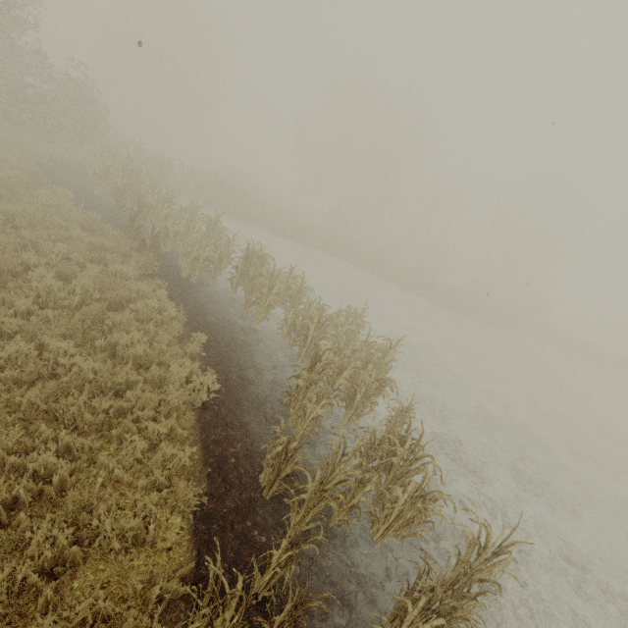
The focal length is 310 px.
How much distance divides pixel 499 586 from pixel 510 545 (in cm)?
71

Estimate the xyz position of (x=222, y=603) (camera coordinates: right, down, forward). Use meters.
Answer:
(-0.84, 2.64, 2.86)

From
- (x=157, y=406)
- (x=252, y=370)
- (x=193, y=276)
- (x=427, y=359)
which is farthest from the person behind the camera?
(x=427, y=359)

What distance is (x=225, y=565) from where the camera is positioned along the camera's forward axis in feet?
13.7

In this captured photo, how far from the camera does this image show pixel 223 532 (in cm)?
450

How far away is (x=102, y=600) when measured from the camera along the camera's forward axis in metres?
3.20

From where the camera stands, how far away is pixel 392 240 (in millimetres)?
33844

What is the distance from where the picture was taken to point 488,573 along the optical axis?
455 centimetres

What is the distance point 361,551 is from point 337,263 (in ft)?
66.6

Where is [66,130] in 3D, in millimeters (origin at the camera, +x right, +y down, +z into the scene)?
(-15572, -11563, 19734)

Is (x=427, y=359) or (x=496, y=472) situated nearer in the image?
(x=496, y=472)

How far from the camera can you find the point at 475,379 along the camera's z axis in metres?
15.0

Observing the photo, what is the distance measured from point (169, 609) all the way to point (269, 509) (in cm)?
180

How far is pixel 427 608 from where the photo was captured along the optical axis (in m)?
3.67

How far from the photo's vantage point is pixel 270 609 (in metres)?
3.61

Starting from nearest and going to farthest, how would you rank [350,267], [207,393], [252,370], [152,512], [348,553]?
[152,512], [348,553], [207,393], [252,370], [350,267]

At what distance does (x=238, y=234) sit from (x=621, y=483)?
2134 cm

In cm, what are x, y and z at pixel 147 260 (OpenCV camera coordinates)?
(-523, -168, 988)

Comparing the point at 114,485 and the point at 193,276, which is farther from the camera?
the point at 193,276

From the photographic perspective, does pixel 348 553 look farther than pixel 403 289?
No
